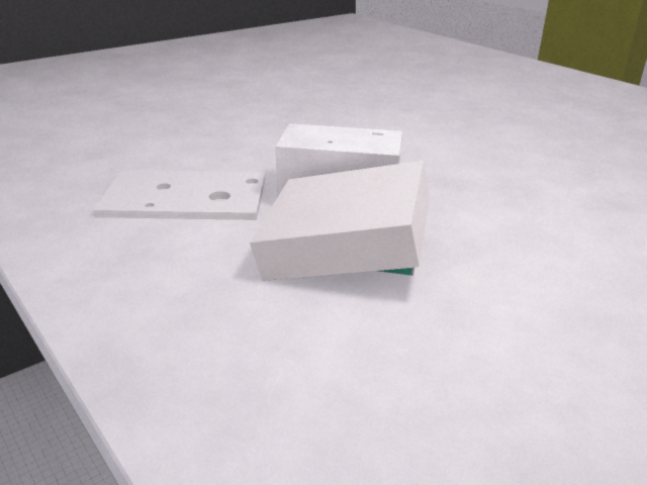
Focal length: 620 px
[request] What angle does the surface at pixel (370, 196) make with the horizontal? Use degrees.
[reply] 15°
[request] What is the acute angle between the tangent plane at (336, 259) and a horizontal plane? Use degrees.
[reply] 90°
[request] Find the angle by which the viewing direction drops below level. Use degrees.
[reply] 31°
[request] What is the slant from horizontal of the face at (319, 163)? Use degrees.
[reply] 90°
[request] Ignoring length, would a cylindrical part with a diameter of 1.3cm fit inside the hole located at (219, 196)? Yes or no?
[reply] yes
